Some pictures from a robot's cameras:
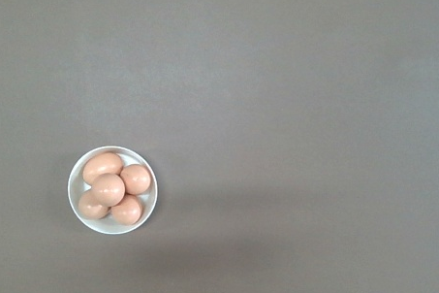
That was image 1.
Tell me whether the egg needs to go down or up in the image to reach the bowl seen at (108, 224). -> down
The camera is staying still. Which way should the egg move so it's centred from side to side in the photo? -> right
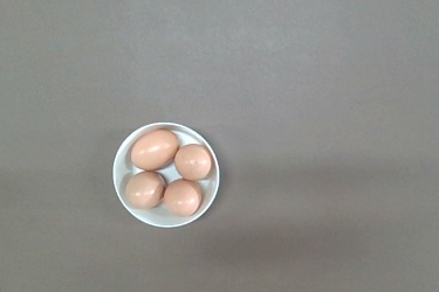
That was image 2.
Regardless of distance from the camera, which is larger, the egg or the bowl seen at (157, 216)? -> the bowl
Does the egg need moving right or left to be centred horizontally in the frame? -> right
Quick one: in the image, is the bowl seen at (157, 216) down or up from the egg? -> down
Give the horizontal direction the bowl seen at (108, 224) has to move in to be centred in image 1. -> right
